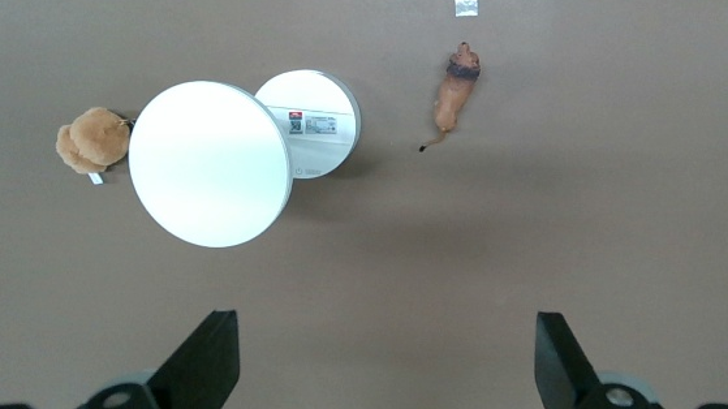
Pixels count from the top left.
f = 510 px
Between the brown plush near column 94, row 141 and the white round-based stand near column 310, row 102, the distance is 24cm.
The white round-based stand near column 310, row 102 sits 54cm from the camera.
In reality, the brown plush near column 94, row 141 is 8cm wide.
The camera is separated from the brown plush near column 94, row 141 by 54cm.
